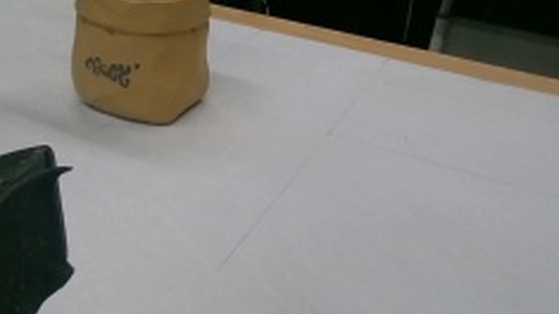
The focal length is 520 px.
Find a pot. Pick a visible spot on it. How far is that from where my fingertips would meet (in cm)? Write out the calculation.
Where the fingertips would meet: pixel (312, 189), depth ≈ 11.2 cm
Pot: pixel (139, 41), depth ≈ 28.5 cm
Forward = object depth − fingertip depth = 28.5 − 11.2 = 17.3 cm
Right of the fingertips ≈ -8.2 cm
Down from the fingertips ≈ -6.9 cm
Total distance = √(forward² + right² + down²) = √(17.3² + (-8.2)² + (-6.9)²) = 20.4 cm
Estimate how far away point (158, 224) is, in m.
0.24
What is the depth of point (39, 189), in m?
0.08
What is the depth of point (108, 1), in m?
0.28
